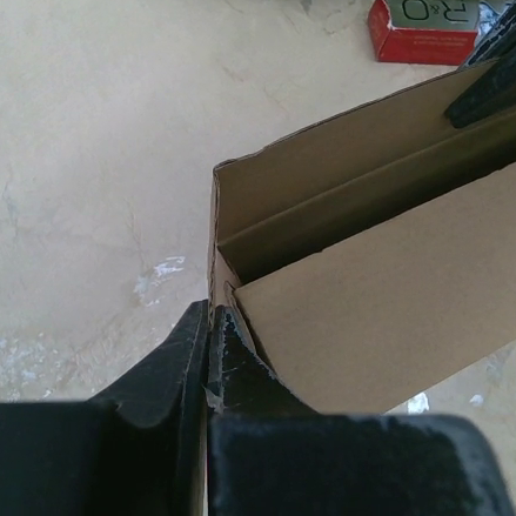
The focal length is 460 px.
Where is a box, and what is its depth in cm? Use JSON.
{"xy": [390, 242], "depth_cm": 16.4}
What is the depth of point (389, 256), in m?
0.163
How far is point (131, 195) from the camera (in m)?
0.369
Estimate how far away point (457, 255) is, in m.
0.167
